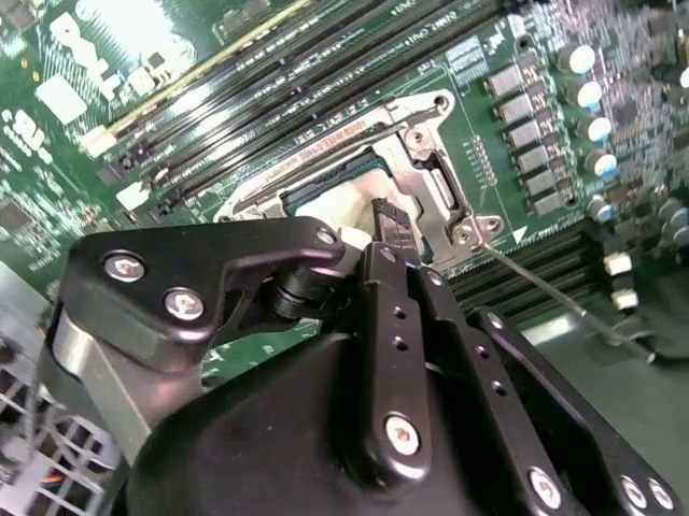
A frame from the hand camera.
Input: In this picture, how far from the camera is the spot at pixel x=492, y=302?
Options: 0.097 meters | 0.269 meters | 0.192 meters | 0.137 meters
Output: 0.192 meters
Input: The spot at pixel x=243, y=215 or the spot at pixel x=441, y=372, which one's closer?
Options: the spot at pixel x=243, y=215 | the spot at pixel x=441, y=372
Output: the spot at pixel x=441, y=372
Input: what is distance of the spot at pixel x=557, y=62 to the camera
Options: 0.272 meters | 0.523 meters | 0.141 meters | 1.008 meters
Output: 0.141 meters
